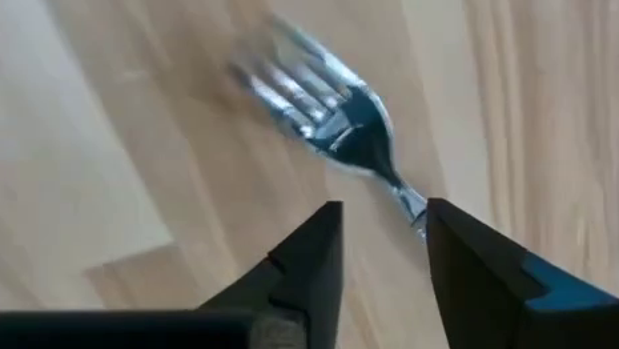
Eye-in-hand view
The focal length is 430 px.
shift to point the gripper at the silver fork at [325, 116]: 1.6 cm left, 1.9 cm up
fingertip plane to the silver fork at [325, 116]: 2.6 cm
